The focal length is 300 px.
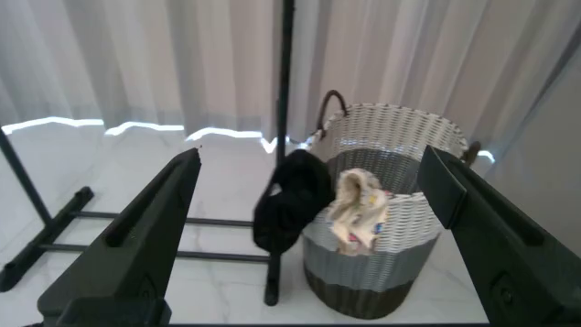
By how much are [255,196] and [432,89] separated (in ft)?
3.228

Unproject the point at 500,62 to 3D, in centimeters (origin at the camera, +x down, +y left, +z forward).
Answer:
(-46.7, -97.7, 136.1)

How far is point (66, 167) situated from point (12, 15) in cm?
79.8

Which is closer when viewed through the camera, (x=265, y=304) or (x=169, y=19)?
(x=265, y=304)

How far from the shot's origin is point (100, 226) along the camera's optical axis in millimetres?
953

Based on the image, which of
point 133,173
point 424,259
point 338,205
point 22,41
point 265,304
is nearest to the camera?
point 338,205

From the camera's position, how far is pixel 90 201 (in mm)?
1044

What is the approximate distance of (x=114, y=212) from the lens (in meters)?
1.012

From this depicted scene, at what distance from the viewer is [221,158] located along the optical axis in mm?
1335

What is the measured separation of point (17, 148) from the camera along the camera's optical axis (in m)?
1.246

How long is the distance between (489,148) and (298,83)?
108.5 cm

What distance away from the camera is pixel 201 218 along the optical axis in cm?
101.5

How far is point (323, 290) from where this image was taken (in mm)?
752

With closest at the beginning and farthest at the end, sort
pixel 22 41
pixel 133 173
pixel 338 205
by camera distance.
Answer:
pixel 338 205 → pixel 133 173 → pixel 22 41

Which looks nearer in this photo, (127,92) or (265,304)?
(265,304)

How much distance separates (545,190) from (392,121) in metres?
0.687

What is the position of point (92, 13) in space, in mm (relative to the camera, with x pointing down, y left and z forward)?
(-678, 892, 1309)

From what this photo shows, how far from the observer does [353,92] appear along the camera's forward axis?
146.6 centimetres

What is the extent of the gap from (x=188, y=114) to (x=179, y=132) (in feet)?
0.333

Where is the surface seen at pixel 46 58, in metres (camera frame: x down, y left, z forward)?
(-0.518, 1.202, 1.424)

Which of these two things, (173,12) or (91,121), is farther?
(91,121)

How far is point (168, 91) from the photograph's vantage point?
4.964 ft

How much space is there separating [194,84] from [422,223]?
50.46 inches
